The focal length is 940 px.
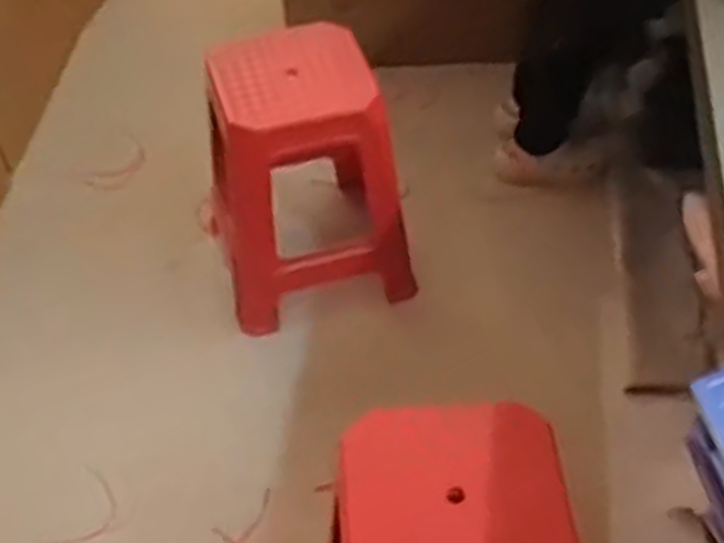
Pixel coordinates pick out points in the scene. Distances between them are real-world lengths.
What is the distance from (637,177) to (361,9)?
0.870 m

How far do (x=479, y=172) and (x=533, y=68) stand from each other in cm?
37.8

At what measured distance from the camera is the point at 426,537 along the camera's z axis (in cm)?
112.2

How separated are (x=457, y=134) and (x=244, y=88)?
77.6cm

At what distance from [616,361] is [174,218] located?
1.073m

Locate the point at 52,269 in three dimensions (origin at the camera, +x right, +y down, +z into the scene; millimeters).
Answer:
(-705, -3, 2160)

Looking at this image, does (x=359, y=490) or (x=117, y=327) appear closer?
(x=359, y=490)

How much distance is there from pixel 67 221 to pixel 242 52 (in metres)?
0.687

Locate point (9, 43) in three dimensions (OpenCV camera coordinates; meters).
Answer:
(-0.872, -0.559, 2.400)

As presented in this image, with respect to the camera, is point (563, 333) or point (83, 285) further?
point (83, 285)

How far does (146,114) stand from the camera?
2.535 m

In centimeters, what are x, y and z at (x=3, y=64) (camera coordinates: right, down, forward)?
(-87.8, -50.2, 236.9)

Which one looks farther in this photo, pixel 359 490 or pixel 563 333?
pixel 563 333

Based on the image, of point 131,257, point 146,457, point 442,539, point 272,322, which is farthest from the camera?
point 131,257

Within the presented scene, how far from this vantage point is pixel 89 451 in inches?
71.64

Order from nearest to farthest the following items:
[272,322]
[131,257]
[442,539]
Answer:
1. [442,539]
2. [272,322]
3. [131,257]

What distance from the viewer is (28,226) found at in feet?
7.372

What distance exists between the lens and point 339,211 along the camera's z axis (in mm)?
2324

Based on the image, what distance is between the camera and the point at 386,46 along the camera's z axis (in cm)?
271.3

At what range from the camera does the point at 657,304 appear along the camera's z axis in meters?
2.017

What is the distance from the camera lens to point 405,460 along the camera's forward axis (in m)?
1.179

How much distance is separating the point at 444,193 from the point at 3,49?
113.8 centimetres

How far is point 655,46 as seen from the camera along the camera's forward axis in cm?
233.0
